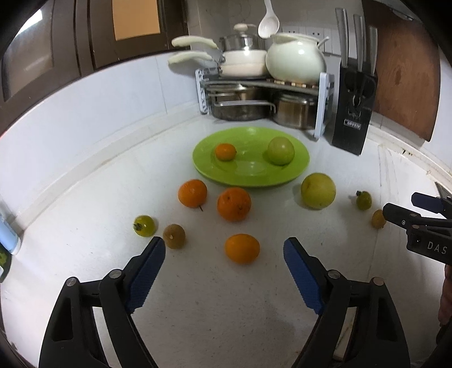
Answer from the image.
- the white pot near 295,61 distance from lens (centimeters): 27
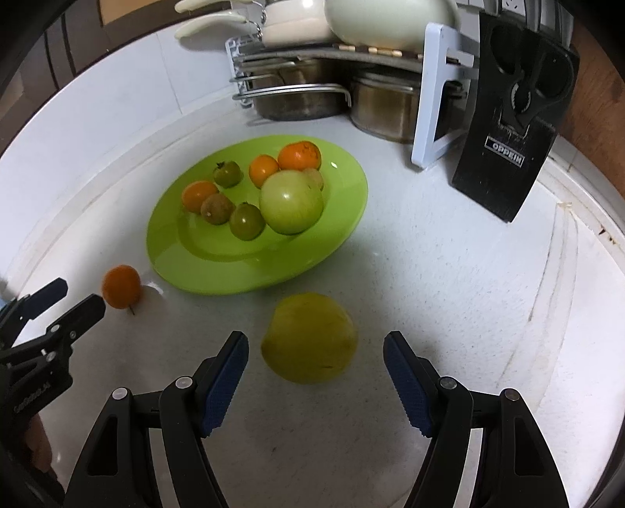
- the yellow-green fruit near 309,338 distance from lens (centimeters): 11
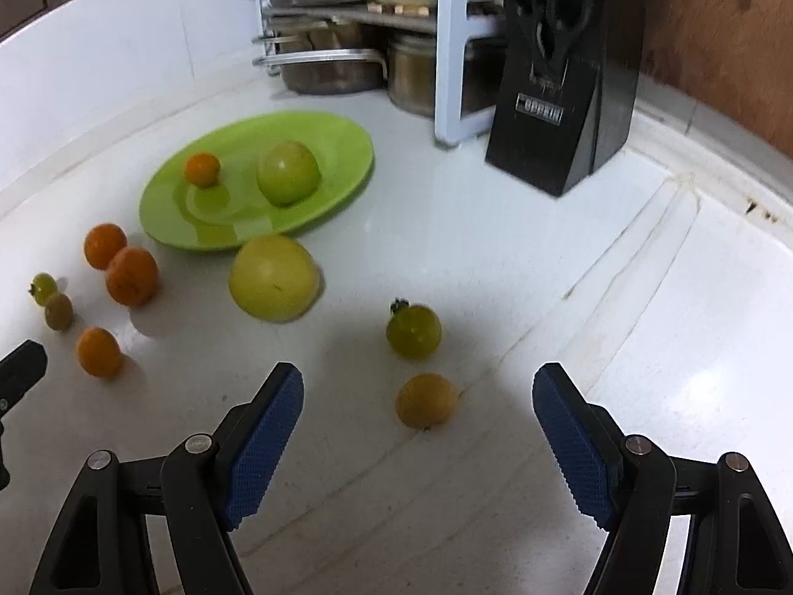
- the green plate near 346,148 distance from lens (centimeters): 33
